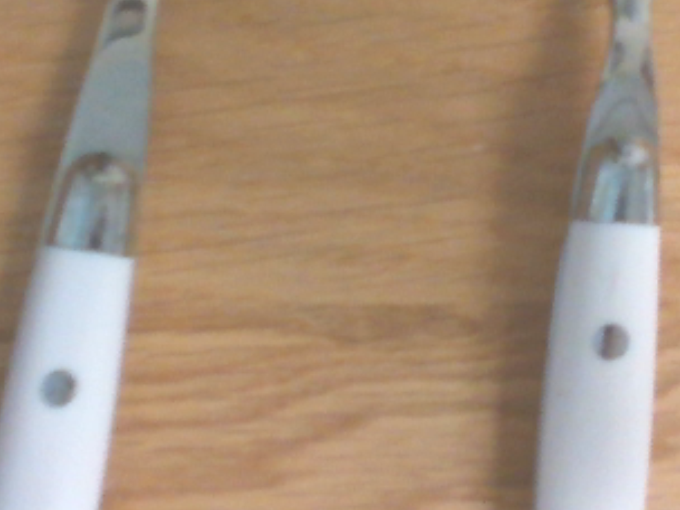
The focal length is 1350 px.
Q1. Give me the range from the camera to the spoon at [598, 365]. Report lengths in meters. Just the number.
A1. 0.191

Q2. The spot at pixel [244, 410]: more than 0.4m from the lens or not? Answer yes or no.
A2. no

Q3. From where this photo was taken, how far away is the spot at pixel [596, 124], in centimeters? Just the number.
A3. 19.8

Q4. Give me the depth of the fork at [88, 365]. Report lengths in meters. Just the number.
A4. 0.185

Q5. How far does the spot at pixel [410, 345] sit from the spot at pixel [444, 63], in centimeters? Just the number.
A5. 4.3

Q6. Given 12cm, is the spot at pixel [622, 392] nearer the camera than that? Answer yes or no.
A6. no

